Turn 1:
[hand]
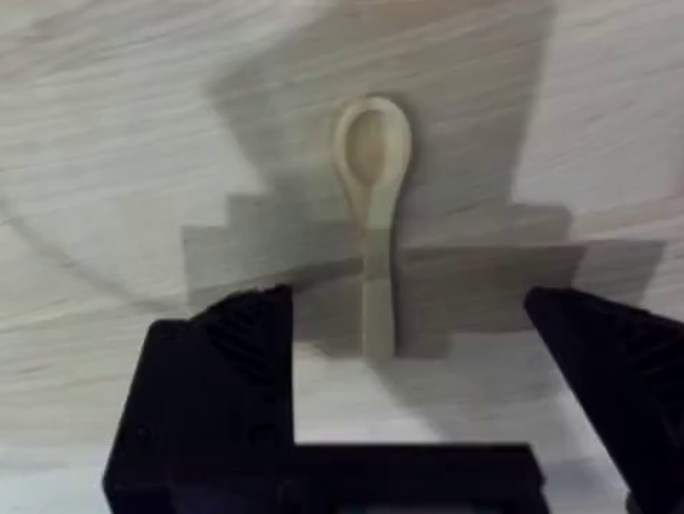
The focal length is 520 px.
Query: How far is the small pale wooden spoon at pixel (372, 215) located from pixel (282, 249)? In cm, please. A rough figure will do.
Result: 4
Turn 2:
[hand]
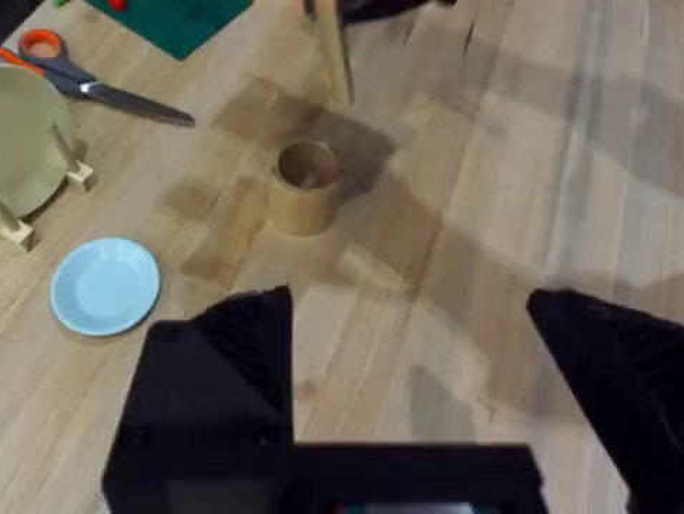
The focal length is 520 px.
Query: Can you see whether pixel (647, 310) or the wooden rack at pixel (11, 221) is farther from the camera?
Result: pixel (647, 310)
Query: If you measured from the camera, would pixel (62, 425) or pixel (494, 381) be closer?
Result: pixel (62, 425)
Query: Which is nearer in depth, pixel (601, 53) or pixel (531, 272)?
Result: pixel (531, 272)
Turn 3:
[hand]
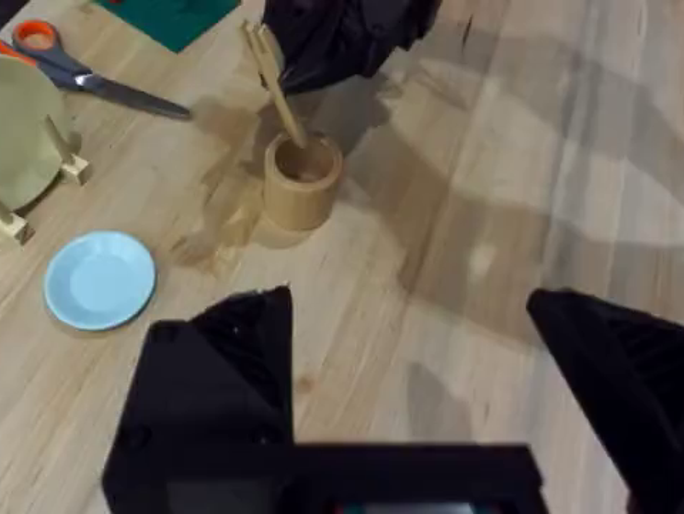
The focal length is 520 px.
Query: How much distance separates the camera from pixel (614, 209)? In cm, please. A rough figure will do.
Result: 48
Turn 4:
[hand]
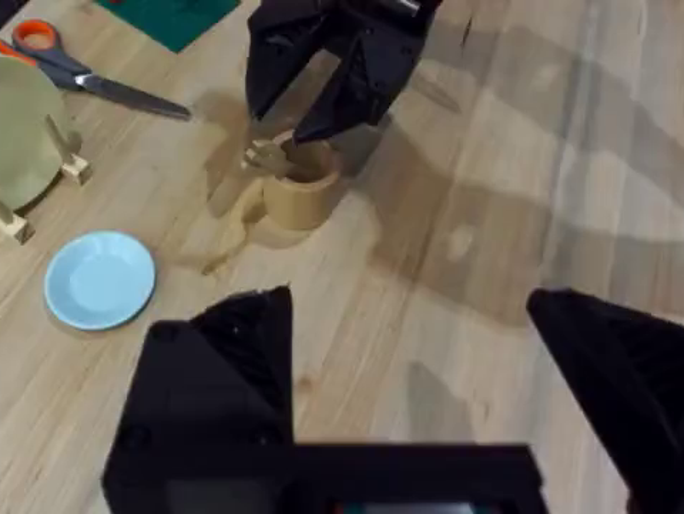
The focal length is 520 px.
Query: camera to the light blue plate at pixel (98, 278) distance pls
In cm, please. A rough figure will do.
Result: 37
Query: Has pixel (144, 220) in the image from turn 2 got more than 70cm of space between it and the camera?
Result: no
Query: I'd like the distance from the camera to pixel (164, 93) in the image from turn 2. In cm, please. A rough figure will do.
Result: 47
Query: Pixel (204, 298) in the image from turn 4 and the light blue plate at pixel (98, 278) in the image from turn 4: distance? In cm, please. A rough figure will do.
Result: 8
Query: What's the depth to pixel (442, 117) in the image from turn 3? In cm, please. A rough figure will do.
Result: 50
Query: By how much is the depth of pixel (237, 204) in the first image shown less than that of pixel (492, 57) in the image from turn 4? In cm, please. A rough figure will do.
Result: 36
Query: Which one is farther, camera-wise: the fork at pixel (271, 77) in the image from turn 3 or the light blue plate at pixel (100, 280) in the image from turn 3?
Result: light blue plate
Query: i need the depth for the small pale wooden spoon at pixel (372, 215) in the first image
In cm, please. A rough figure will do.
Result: 19
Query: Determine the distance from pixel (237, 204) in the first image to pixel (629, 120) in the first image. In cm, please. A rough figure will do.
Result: 13
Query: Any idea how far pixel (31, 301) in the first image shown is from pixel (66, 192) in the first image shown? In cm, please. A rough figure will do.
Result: 6
